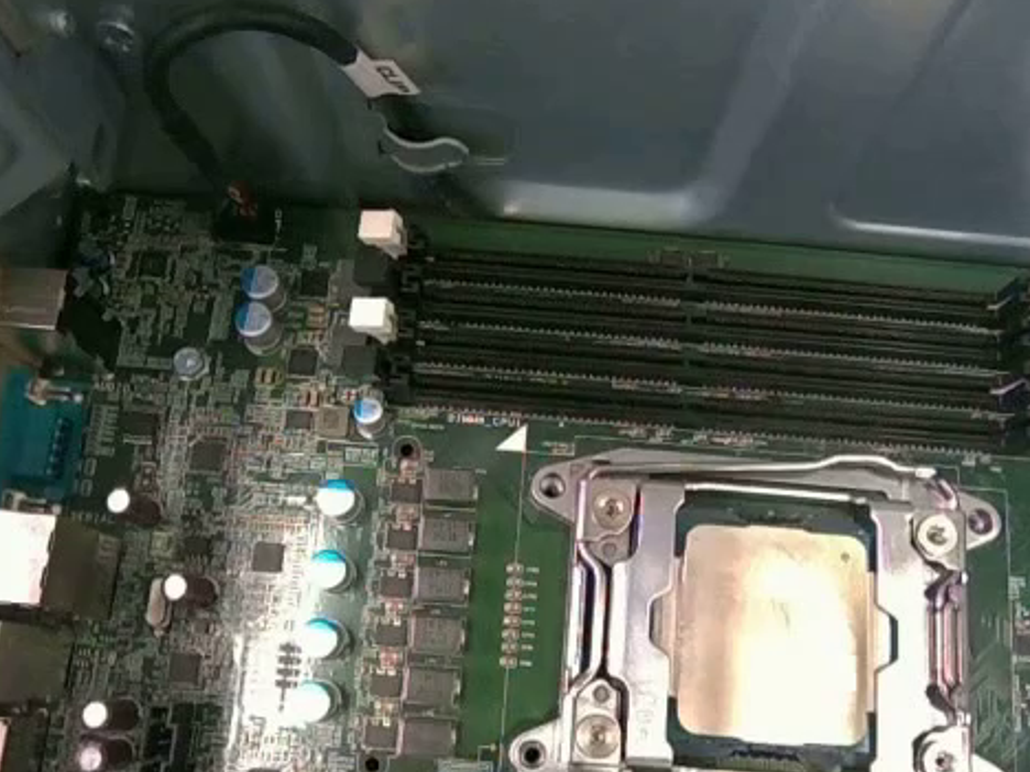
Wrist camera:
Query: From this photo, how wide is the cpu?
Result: approx. 1.6 inches
